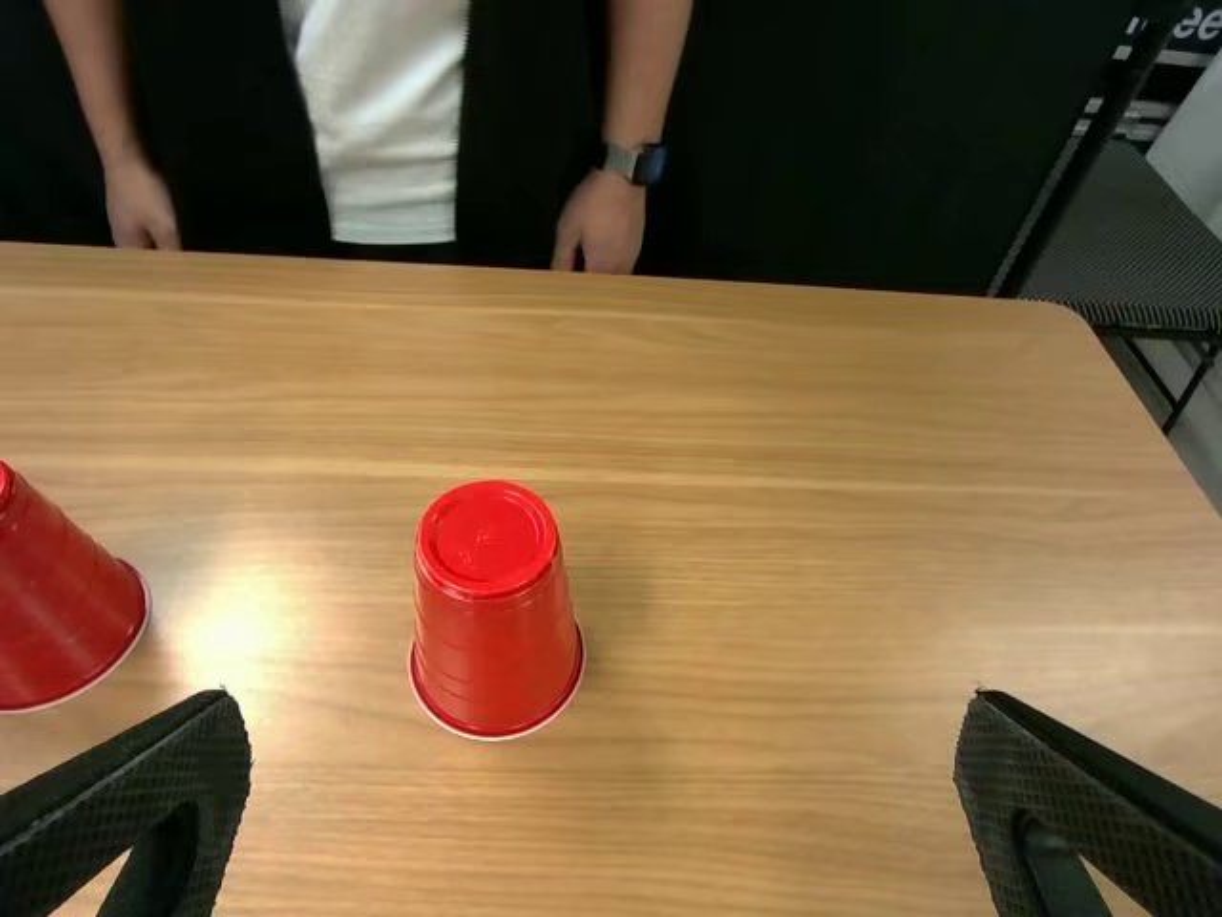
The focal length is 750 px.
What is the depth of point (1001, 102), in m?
0.89
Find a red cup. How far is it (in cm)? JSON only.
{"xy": [499, 658], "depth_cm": 33.8}
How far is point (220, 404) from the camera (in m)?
0.52
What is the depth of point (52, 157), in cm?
64.0
